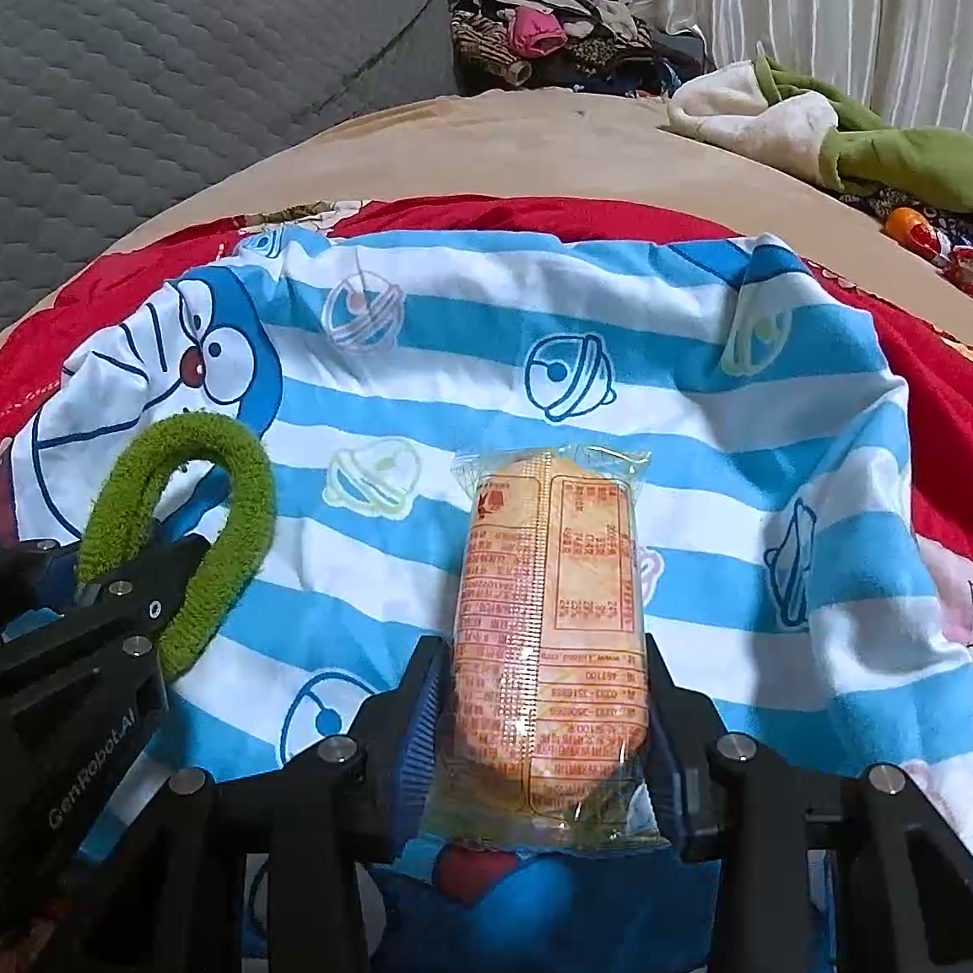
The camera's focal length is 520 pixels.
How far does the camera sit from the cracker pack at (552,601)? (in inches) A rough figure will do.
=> I'd estimate 4 inches.
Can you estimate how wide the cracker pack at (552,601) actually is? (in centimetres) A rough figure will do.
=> 4 centimetres wide.
